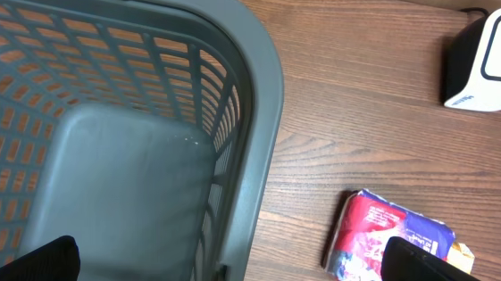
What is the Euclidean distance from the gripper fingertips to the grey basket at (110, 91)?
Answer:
32.5 centimetres.
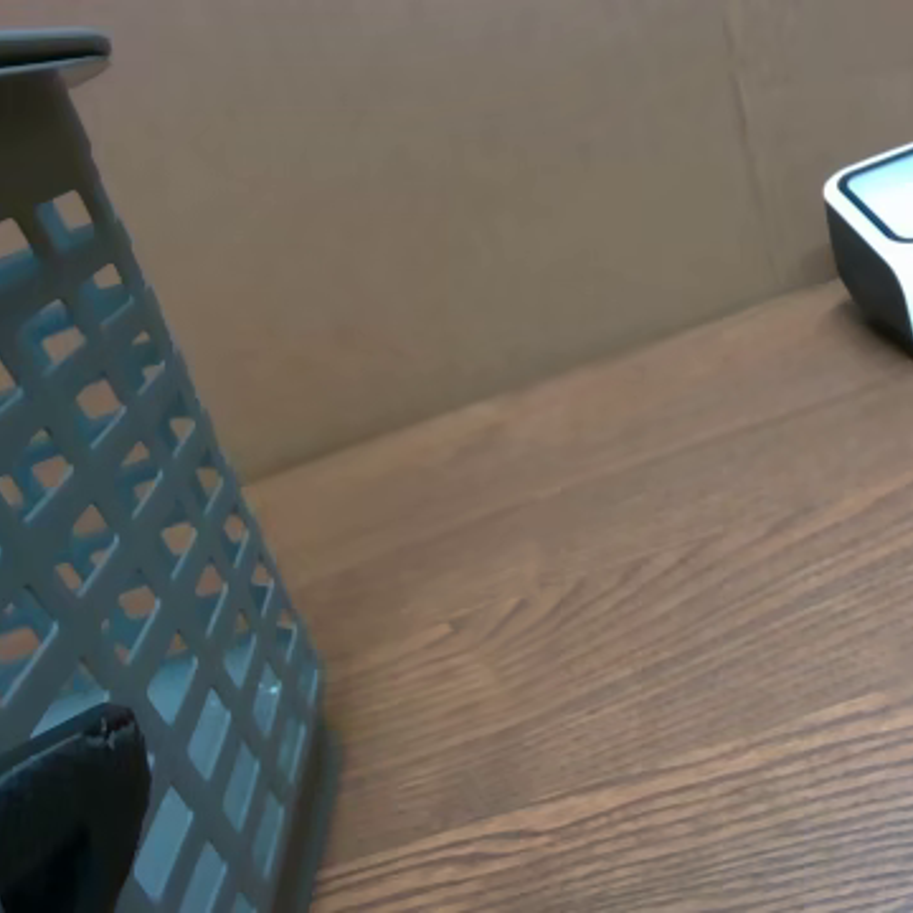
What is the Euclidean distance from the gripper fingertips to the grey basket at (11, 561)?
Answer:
14.4 centimetres.
